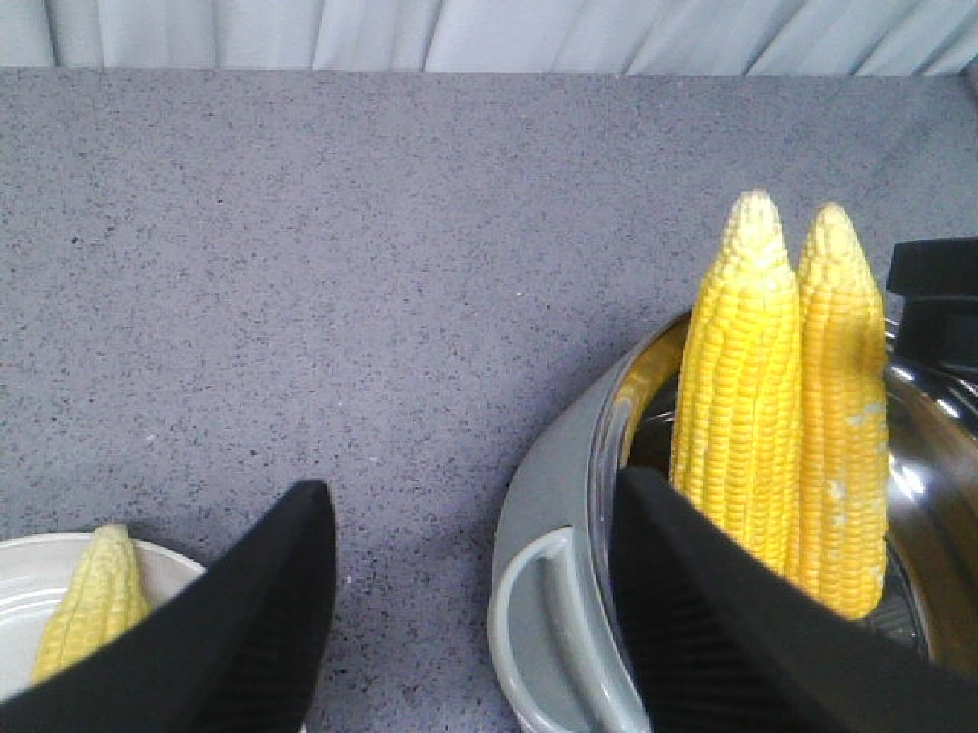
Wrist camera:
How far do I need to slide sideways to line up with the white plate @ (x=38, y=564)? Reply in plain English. That's 17.5cm left.
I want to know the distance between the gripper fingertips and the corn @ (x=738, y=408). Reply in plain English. The gap is 20.2cm.
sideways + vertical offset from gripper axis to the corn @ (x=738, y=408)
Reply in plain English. It's 10.6cm right and 6.2cm down.
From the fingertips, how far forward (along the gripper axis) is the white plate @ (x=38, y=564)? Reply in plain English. The white plate @ (x=38, y=564) is 16.0cm ahead.
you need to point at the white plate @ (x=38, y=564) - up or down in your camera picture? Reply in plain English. Down from the camera's view.
